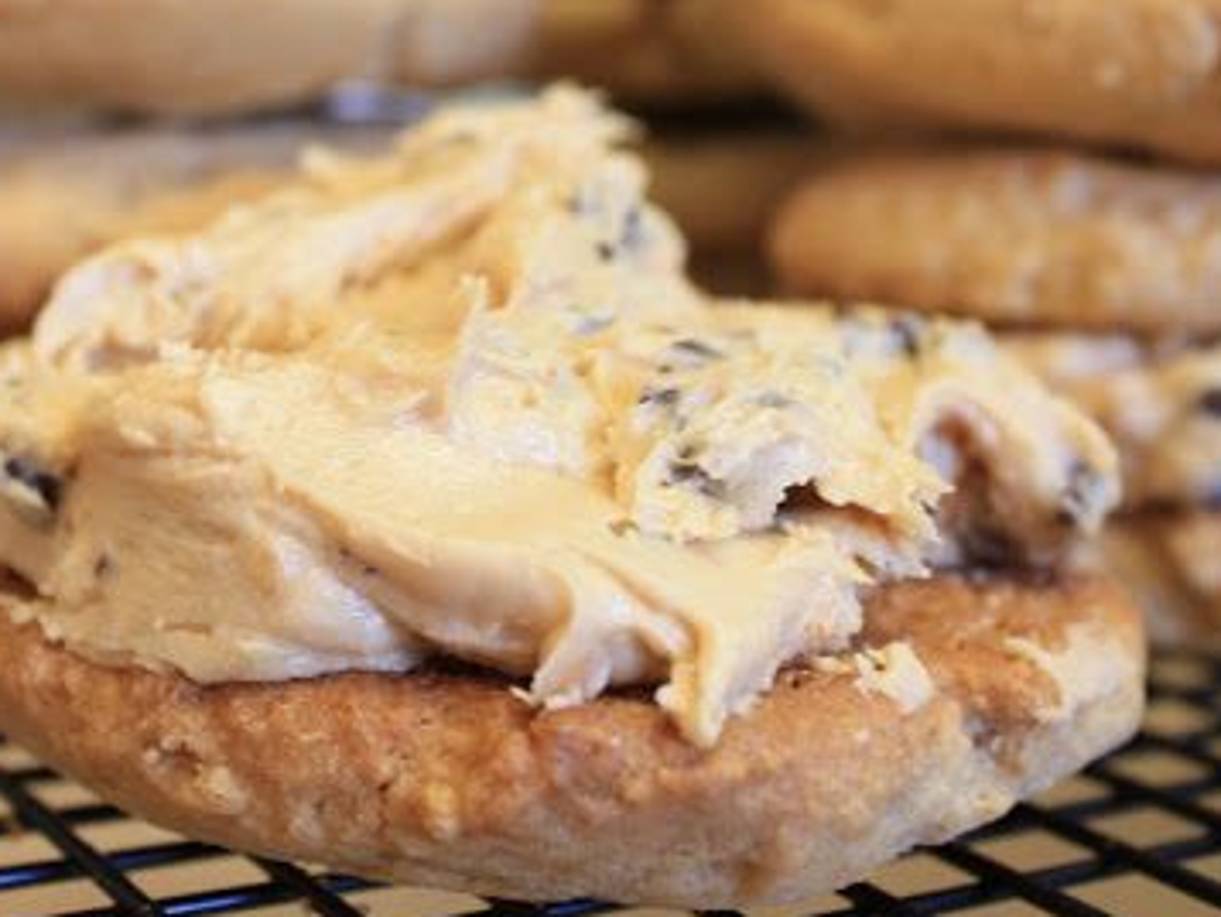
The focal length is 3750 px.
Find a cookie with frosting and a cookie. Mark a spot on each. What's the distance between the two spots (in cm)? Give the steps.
Cookie with frosting: pixel (521, 542), depth ≈ 22.7 cm
Cookie: pixel (593, 757), depth ≈ 22.1 cm
Gap in the image plane ≈ 1.3 cm
Depth gap = 22.7 − 22.1 = 0.6 cm
Total distance = √(gap in the image plane² + depth gap²) = √(1.3² + 0.6²) = 1.4 cm
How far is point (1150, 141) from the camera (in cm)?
28.5
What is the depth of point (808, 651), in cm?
23.4
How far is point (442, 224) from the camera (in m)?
0.266
